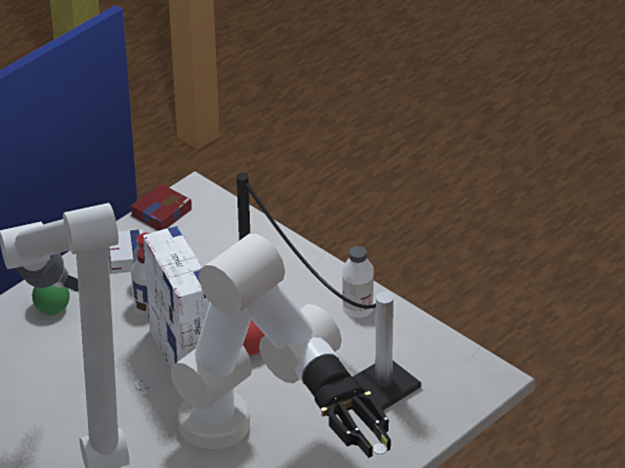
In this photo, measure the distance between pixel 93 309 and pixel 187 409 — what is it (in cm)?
49.9

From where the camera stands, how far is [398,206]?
5.224m

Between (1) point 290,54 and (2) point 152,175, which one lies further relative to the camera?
(1) point 290,54

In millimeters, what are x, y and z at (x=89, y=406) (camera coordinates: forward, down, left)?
(3556, 266, 345)

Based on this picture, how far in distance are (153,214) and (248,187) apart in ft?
1.029

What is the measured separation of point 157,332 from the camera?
3.976m

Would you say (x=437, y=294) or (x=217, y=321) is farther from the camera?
(x=437, y=294)

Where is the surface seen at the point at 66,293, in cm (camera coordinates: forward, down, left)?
(403.7, 10.5, 43.1)

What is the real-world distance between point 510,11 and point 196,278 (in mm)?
2216

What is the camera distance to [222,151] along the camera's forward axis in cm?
538.3

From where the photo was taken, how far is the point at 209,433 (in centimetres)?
378.6

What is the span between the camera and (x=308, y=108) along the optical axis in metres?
5.507

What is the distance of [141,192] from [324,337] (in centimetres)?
165.1

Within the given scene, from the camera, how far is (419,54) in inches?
223.31

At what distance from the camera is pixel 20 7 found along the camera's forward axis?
5843 millimetres

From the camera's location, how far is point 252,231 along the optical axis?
4232mm

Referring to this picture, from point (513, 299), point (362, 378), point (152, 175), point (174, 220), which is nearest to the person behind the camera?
point (362, 378)
